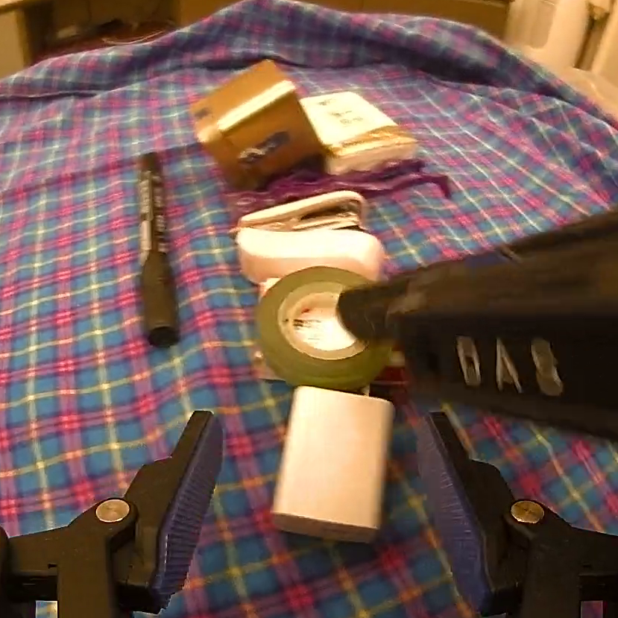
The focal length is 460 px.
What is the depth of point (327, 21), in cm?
34.0
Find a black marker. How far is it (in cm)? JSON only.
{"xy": [157, 288], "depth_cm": 17.7}
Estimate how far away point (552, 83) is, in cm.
30.9
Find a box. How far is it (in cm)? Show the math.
Position in the image: (253, 123)
Edges: (207, 151), (302, 106)
Apparent size = √((302 − 207)² + (151 − 106)²) = 105 px
Physical size ≈ 5.0 cm
Distance from the camera = focal length × physical size ÷ apparent size = 460 × 5.0 ÷ 105 = 21.9 cm
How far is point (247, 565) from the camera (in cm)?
11.6
